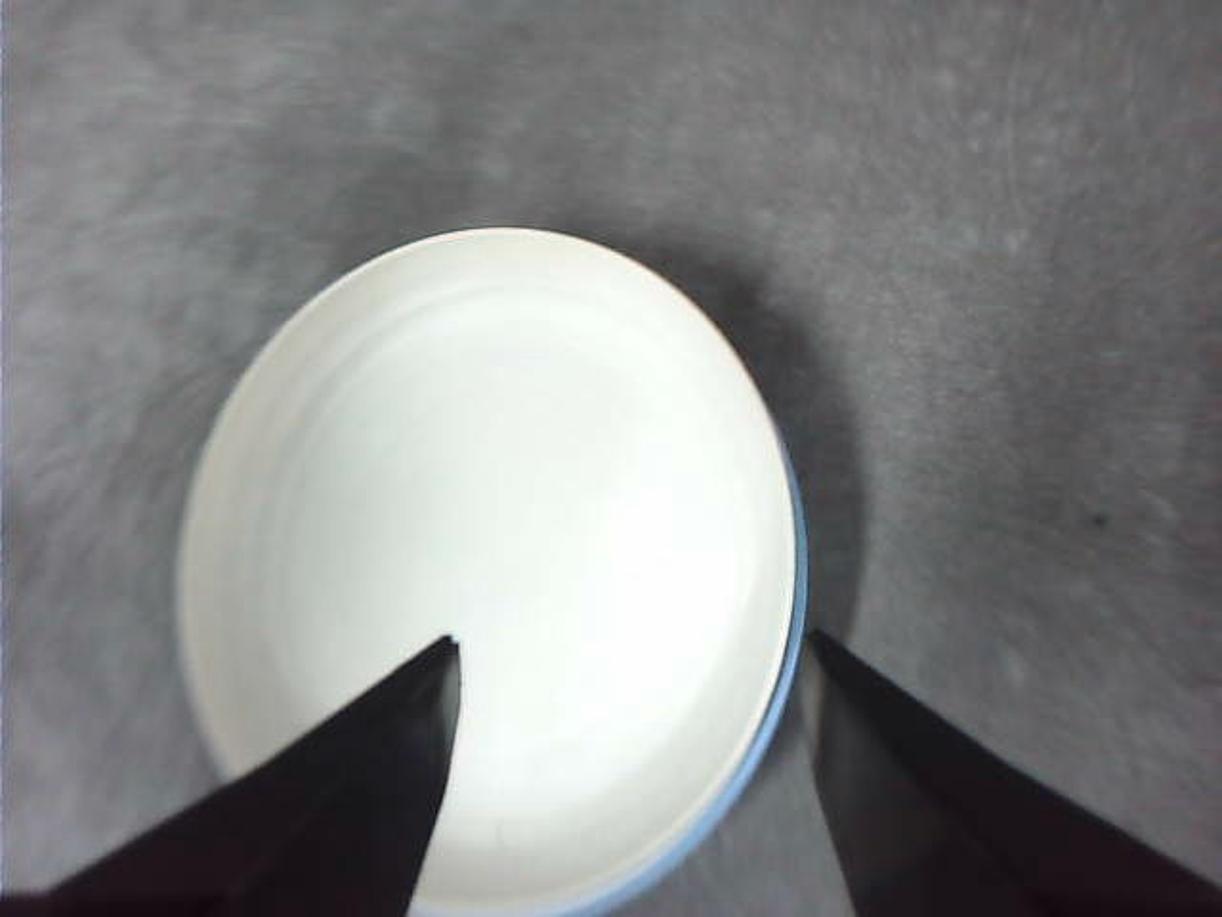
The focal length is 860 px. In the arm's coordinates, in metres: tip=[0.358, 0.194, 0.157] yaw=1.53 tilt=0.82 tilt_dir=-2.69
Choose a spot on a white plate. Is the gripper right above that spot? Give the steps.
White plate: at (499, 518)
Going straight down, the gripper lands at: (840, 709)
Gap right in the image: about -0.103 m
Gap up in the image: about 0.060 m
Image right, in the arm's axes = (cos(yaw), sin(yaw)) = (cos(1.53), sin(1.53)) = (0.041, 0.999)
Image up, in the arm's axes = (-sin(yaw), cos(yaw)) = (-0.999, 0.041)
Move = gap right * image right + gap up * image up = -0.103 * (0.041, 0.999) + 0.060 * (-0.999, 0.041) = (-0.064, -0.100) m
Goal = tip + move = (0.358, 0.194) + (-0.064, -0.100) = (0.294, 0.094) m
Distance to move = sqrt((-0.064)^2 + (-0.100)^2) = 0.119 m
Lined up (within 0.02 m)? 0.119 >= 0.02, so no
